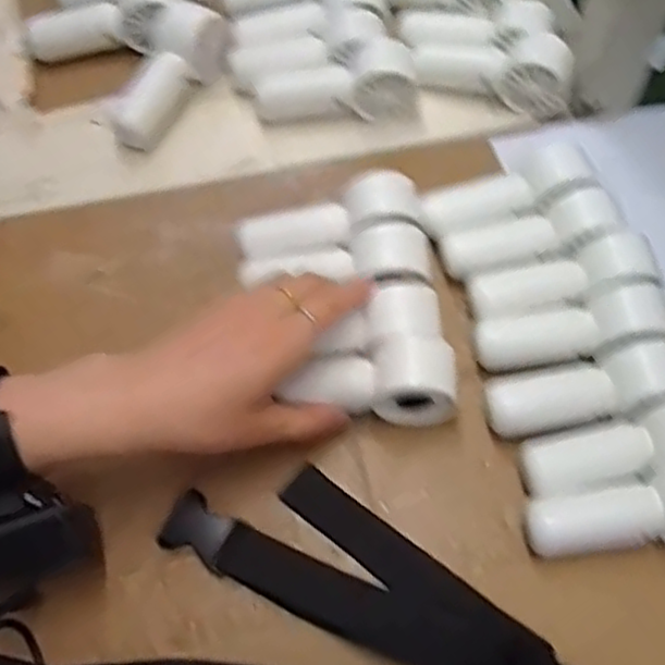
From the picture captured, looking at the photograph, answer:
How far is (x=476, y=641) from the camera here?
0.37 m

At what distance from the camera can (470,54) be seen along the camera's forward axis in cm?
53.3

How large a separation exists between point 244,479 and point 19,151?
0.923ft

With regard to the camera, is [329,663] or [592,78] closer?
[329,663]

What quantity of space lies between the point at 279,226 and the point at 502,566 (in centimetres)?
23.1

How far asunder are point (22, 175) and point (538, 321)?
349 mm

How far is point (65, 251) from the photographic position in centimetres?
50.6

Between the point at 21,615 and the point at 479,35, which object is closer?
the point at 21,615

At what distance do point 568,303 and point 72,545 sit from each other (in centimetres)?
29.1

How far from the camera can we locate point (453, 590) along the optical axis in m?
0.39

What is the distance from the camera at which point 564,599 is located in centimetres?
38.9

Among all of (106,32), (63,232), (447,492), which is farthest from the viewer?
(106,32)

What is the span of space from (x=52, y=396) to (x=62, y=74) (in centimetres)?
31.2

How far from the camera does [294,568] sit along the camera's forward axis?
1.315 ft

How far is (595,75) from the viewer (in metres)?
0.52

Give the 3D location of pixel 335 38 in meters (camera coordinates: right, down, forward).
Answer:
(0.004, -0.204, 0.543)

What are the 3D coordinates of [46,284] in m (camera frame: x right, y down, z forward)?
(-0.173, -0.029, 0.494)

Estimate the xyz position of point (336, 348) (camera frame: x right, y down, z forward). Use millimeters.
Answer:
(4, 9, 428)

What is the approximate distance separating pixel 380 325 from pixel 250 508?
0.394 feet

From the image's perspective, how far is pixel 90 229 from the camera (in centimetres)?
51.3

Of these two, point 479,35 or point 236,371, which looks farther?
point 479,35

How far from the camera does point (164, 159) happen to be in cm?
55.0

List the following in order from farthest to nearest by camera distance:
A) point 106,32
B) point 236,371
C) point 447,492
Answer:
point 106,32 > point 447,492 > point 236,371
